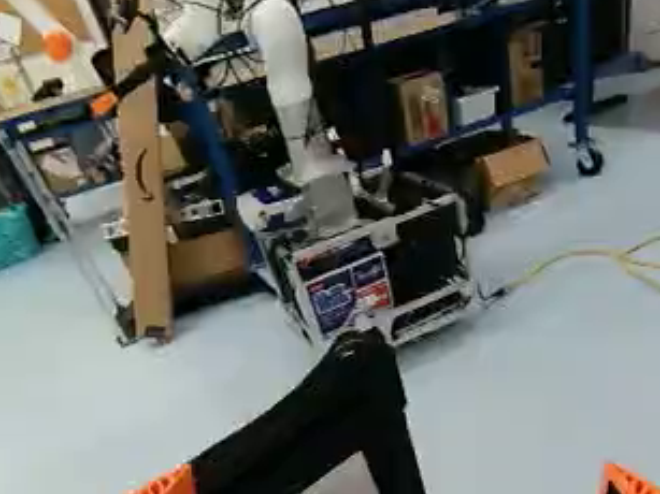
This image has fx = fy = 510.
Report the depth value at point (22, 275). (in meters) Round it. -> About 3.57 meters.
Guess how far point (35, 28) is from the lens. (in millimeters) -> About 4496 millimeters.
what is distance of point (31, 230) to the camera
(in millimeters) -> About 3878 millimeters.
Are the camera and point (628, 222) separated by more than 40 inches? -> Yes.
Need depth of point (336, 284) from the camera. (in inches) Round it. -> About 59 inches.
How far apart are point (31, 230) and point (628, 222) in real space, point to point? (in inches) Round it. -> About 147 inches.
